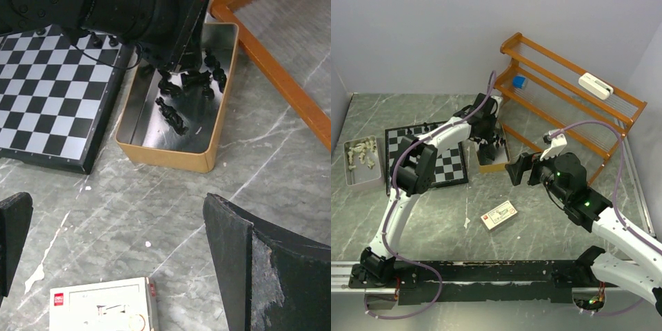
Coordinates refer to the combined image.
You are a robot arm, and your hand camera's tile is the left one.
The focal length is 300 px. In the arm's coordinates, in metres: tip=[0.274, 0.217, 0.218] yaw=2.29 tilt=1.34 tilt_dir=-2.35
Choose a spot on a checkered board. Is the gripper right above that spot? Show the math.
Checkered board: at (37, 103)
Where the gripper would land: (182, 262)
Error right in the image ≈ -0.209 m
Error up in the image ≈ 0.249 m
Image right, in the arm's axes = (cos(yaw), sin(yaw)) = (cos(2.29), sin(2.29)) = (-0.659, 0.752)
Image up, in the arm's axes = (-sin(yaw), cos(yaw)) = (-0.752, -0.659)
Move = error right × image right + error up × image up = -0.209 × (-0.659, 0.752) + 0.249 × (-0.752, -0.659) = (-0.050, -0.321) m
Goal = tip + move = (0.274, 0.217) + (-0.050, -0.321) = (0.224, -0.104) m
Distance to move = √((-0.050)² + (-0.321)²) = 0.325 m
Lined up (within 0.02 m)? 0.325 ≥ 0.02, so no
